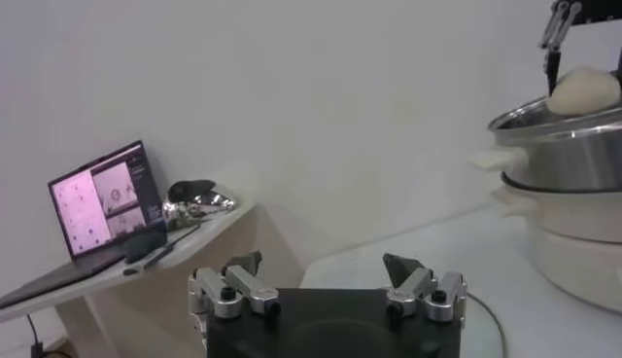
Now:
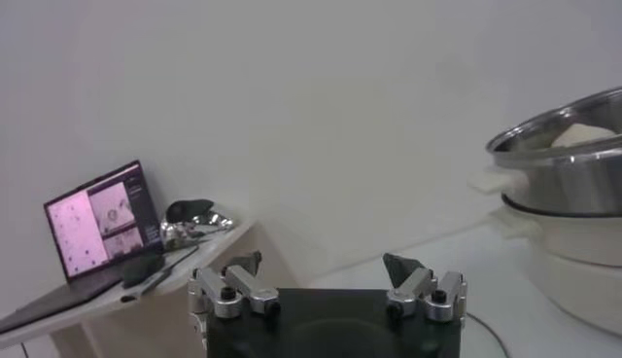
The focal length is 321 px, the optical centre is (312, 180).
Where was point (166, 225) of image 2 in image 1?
[168, 205]
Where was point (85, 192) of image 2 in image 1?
[88, 171]
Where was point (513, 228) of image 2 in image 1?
[512, 206]
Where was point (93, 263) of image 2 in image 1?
[97, 241]
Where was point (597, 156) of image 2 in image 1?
[598, 130]
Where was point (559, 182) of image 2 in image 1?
[558, 158]
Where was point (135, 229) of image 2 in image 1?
[138, 208]
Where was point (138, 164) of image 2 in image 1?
[140, 145]
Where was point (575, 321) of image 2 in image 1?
[570, 299]
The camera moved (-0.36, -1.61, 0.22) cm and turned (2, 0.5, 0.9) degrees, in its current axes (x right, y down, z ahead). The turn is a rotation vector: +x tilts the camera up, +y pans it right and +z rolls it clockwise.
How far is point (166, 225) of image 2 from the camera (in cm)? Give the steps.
Match in image 1: (168, 205)
Lens distortion: small
Corrected for the turn = (168, 205) rotated by (-2, -0.5, -0.9) degrees = (165, 219)
Disparity in y = 219 - 225 = -6 px, too small to triangulate
Depth by eye ≈ 80.2 cm
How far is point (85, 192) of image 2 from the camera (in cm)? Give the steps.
Match in image 1: (88, 171)
Lens distortion: small
Corrected for the turn = (88, 171) rotated by (-2, -0.5, -0.9) degrees = (84, 186)
Disparity in y = 186 - 192 = -6 px, too small to triangulate
Depth by eye ≈ 91.3 cm
